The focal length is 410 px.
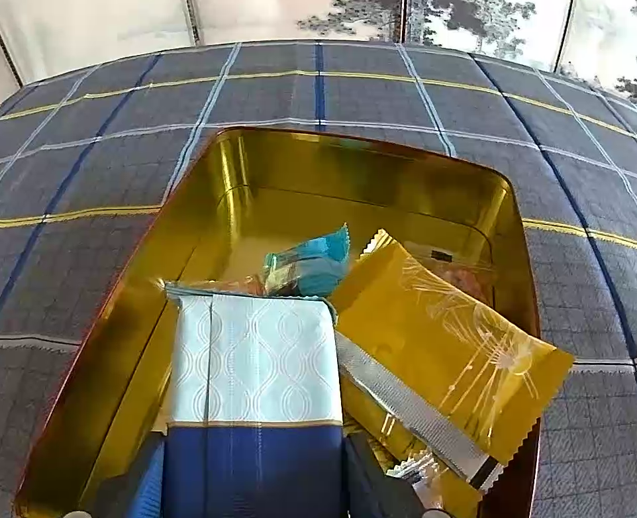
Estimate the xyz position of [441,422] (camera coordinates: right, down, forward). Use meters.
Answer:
(0.046, 0.055, 0.132)

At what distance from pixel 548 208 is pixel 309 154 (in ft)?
0.61

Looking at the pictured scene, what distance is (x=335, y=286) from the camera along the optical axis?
0.17m

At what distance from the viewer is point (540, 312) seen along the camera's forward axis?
8.49 inches

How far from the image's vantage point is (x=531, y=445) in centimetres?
11.9

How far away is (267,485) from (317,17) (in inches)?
39.25

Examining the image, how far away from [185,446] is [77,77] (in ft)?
1.83

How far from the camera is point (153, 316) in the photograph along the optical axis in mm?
192

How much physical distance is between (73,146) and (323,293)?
1.003 feet

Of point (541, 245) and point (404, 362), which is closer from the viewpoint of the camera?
point (404, 362)

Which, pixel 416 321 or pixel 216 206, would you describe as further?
pixel 216 206

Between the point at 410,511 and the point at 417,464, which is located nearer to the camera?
the point at 410,511

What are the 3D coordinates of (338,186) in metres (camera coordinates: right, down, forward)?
(0.013, -0.046, 0.257)

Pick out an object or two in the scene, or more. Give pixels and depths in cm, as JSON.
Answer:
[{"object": "blue-and-pale-patterned packet", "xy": [255, 451], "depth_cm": 9.8}, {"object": "yellow packet", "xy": [447, 345], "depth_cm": 14.3}, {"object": "blue-grey checked cloth", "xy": [57, 299], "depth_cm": 21.2}, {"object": "small teal wrapped sweet", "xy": [312, 265], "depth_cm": 18.6}]

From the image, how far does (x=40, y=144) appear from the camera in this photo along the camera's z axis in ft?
1.12

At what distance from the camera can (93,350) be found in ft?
0.47

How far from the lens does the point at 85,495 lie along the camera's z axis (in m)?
0.14

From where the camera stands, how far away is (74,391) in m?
0.13
